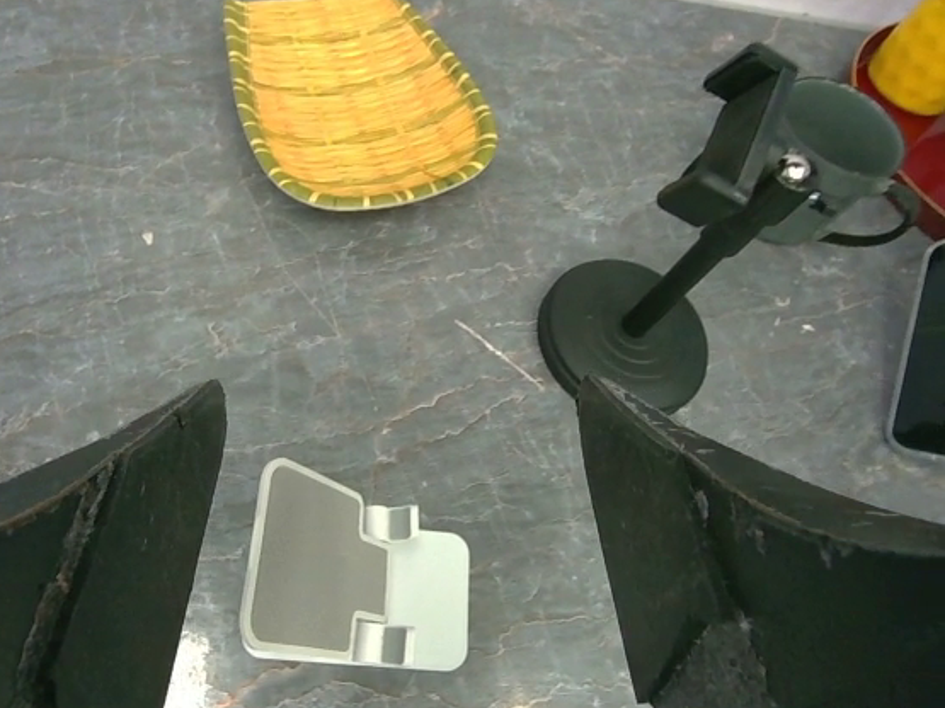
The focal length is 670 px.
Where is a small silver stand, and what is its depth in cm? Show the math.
Location: (356, 584)
Opposite edges: (350, 664), (364, 501)
Apparent size = √((364 - 350)² + (664 - 501)²) = 164 px
Physical size ≈ 6.4 cm
Distance from the camera = focal length · physical size / apparent size = 670 · 6.4 / 164 = 26.1 cm
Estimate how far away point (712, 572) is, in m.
0.085
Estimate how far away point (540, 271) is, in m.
0.454
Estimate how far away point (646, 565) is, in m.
0.108
